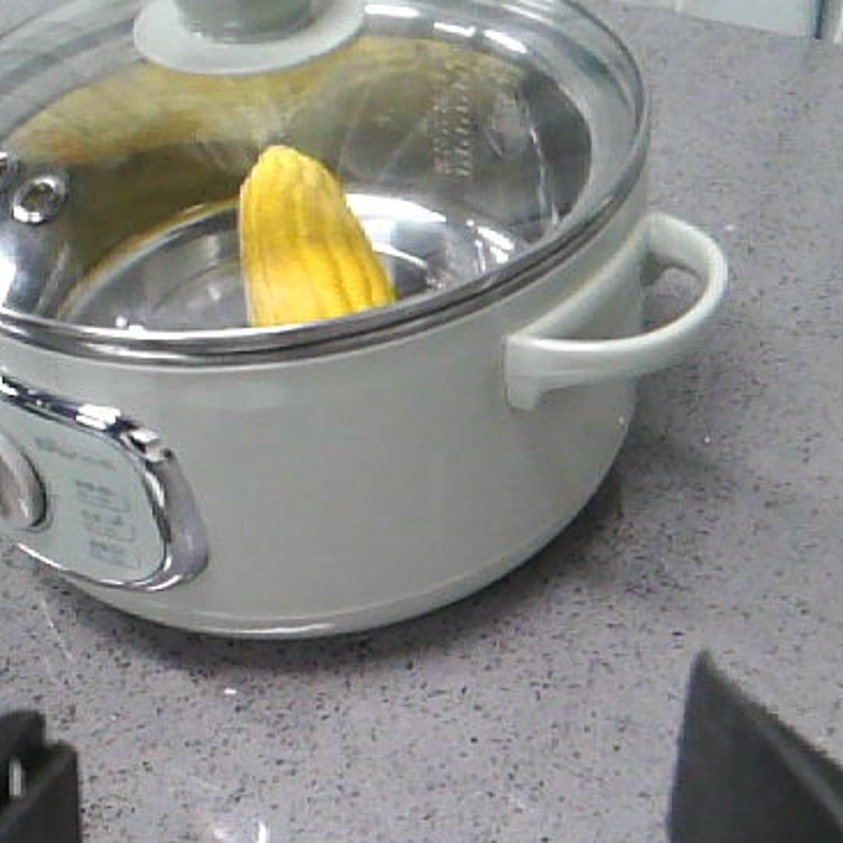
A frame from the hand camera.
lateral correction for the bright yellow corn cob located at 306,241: left
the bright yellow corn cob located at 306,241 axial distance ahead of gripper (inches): 12
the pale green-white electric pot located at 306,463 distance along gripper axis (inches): 7
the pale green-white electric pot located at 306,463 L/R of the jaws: left
